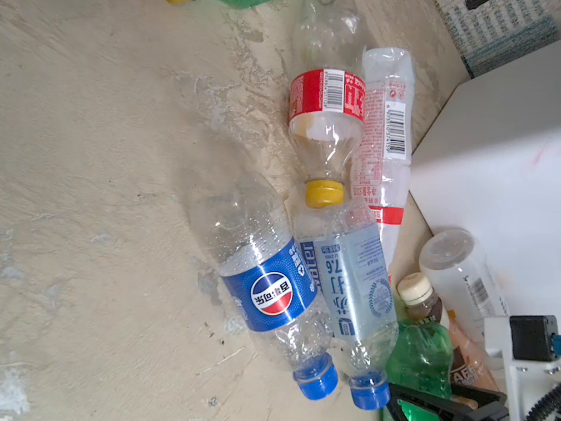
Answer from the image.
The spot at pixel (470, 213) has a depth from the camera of 14.5 inches.
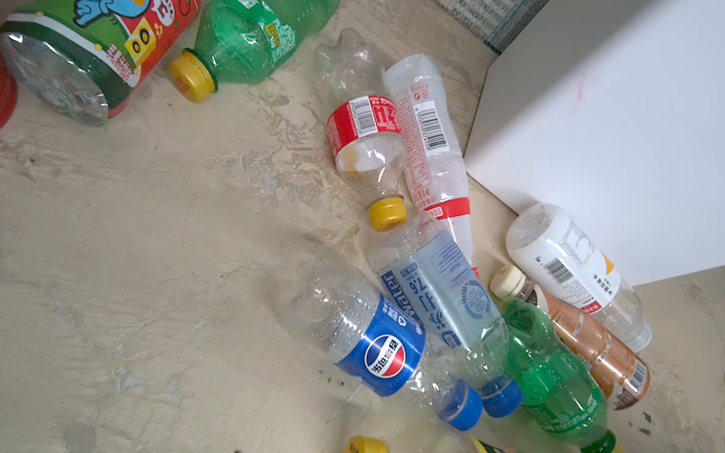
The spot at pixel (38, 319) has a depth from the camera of 8.1 inches.
